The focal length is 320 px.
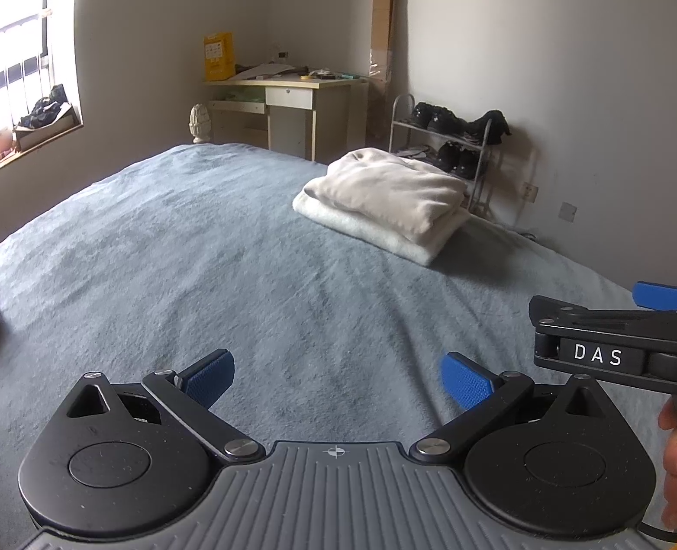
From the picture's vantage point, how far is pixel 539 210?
1.35m

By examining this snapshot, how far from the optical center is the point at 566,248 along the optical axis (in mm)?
1346

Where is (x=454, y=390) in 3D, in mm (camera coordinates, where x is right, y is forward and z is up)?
(48, 122, -48)

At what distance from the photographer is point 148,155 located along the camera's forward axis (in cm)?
143.9

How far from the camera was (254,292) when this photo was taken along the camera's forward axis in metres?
0.46

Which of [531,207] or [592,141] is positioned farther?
[531,207]

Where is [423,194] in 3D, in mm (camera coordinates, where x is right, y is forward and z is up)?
(144, 521, 136)

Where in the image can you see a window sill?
[49, 141]

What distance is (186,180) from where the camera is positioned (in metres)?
0.76

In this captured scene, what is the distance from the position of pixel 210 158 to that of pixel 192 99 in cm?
96.2

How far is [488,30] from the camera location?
1.03 m

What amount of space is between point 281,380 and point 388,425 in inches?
5.15

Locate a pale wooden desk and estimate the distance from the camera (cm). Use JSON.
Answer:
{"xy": [289, 105], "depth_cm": 131.6}

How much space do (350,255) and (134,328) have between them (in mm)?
355

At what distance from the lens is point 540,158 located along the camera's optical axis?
3.991 feet

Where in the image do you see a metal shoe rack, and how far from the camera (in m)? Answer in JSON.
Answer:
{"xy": [438, 133], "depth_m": 1.259}

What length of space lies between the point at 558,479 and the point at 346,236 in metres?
0.55

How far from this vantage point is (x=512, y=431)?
0.206 ft

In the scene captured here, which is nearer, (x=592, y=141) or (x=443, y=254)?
(x=443, y=254)

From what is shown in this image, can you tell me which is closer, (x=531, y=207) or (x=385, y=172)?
(x=385, y=172)
